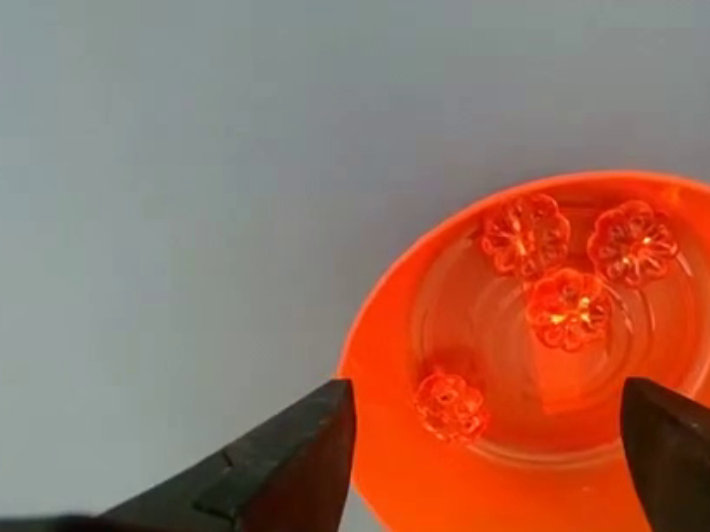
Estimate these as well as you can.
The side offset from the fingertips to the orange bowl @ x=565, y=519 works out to 1.1 inches to the right.
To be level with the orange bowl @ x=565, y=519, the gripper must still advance 1.7 inches.
